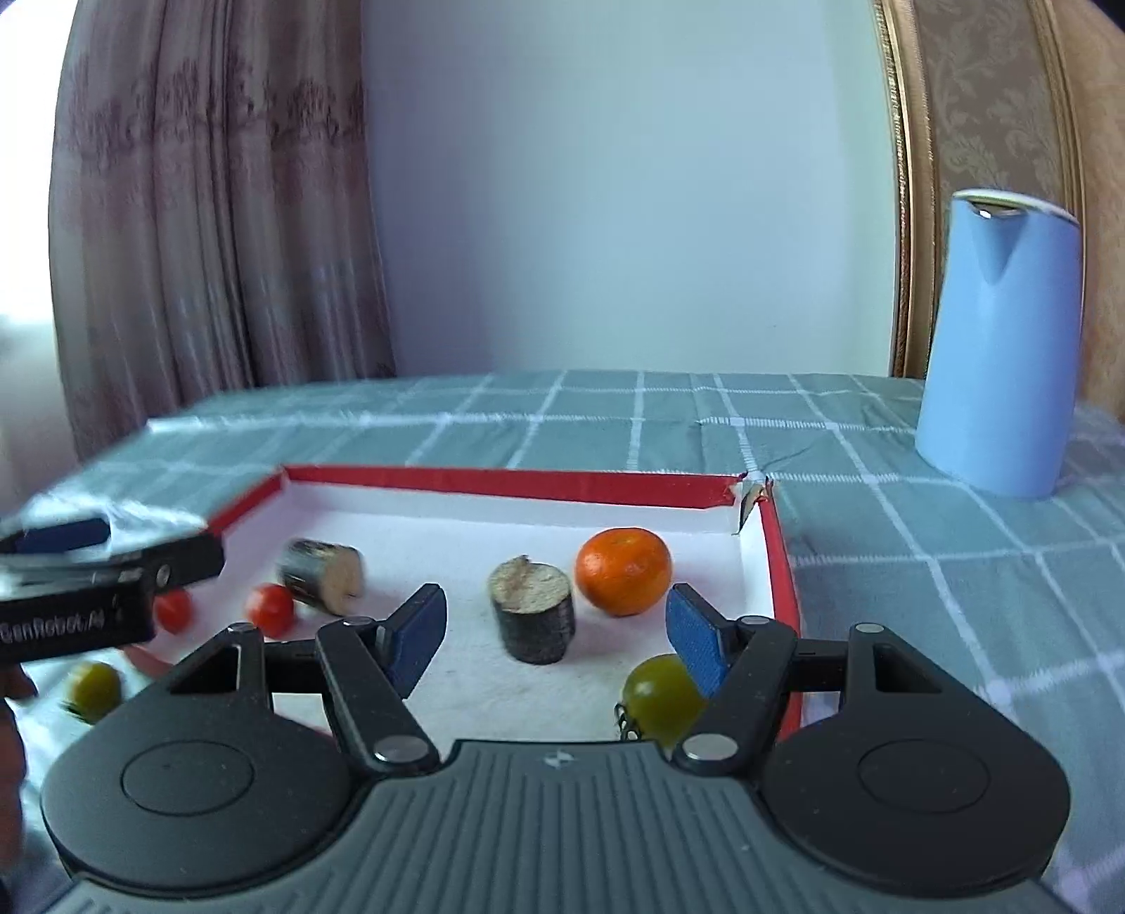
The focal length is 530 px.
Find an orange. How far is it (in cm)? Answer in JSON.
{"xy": [623, 569], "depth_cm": 22.3}
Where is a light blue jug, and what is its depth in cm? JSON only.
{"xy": [1002, 379], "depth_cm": 27.8}
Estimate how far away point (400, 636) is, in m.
0.099
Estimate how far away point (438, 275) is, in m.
1.220
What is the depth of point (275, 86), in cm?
82.7
